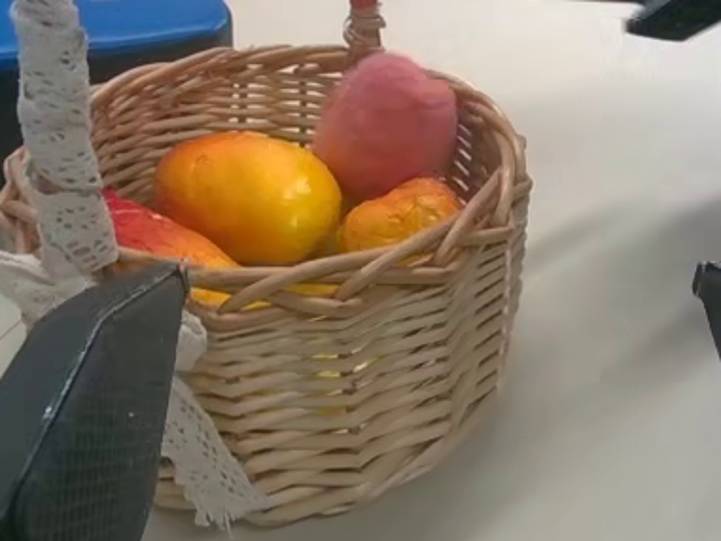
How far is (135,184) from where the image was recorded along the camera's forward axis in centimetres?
33.4

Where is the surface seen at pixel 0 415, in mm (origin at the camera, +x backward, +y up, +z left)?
(-64, -12, 31)

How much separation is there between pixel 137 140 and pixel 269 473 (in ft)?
0.563

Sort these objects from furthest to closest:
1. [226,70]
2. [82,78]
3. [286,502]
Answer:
[226,70]
[286,502]
[82,78]

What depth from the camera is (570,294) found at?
1.174ft

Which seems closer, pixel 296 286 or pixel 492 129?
pixel 296 286

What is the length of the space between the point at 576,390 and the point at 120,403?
0.255 meters

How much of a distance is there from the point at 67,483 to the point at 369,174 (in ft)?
0.858

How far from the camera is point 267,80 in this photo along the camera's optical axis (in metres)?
0.354

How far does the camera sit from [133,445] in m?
0.080

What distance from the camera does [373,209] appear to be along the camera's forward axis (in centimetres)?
28.2

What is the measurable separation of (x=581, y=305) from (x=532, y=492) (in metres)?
0.113

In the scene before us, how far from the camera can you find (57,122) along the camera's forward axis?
173mm

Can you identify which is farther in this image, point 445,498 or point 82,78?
point 445,498

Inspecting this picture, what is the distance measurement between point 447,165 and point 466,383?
0.380 feet

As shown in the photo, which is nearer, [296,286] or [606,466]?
[296,286]

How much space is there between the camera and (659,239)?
394 mm

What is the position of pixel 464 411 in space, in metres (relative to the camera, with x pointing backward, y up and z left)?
(-0.253, -0.047, -0.035)

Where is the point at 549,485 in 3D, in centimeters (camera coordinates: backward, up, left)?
(-26.7, -7.6, -6.7)

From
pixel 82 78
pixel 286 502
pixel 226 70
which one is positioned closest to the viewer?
pixel 82 78

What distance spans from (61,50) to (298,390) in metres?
0.108

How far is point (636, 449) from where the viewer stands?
10.97 inches

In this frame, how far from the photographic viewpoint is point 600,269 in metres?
0.373
